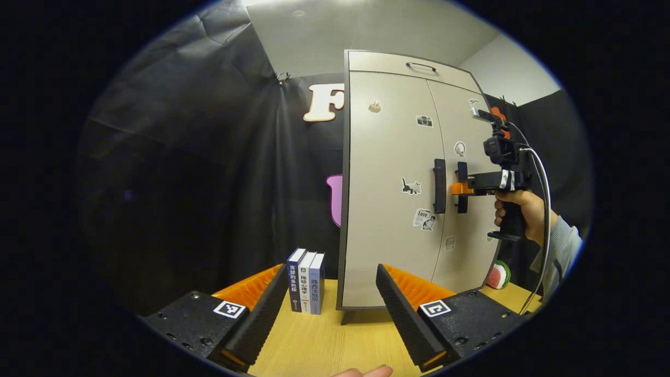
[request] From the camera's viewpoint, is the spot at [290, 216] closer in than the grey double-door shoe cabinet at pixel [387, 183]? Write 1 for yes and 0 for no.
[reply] 0
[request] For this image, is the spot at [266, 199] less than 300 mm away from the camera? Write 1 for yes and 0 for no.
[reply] 0
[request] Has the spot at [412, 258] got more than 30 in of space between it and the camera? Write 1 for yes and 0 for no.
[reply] 0
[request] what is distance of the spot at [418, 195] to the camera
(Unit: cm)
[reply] roughly 38.1 cm
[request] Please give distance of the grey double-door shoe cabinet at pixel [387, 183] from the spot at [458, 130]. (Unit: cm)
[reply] roughly 28.5 cm
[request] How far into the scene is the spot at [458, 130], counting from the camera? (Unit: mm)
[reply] roughly 375 mm
